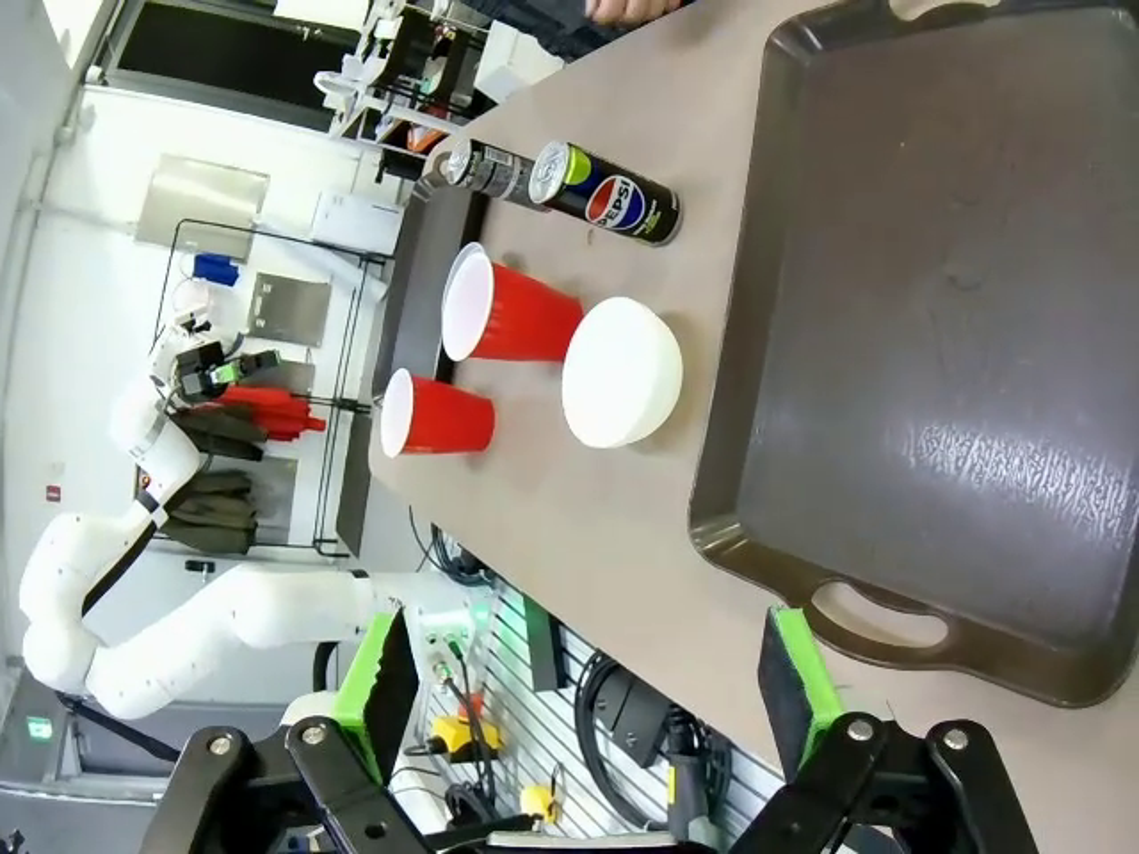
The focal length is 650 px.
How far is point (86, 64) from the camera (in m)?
2.367
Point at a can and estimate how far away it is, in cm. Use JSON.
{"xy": [575, 182], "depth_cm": 43.5}
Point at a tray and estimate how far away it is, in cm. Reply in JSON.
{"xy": [922, 440], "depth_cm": 30.7}
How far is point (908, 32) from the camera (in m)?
0.313
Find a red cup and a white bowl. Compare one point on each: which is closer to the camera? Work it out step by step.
Red cup: at (504, 315), depth ≈ 53.0 cm
White bowl: at (623, 374), depth ≈ 45.1 cm
Depths: 45.1 < 53.0
Closer: white bowl
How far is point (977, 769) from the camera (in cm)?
7.6
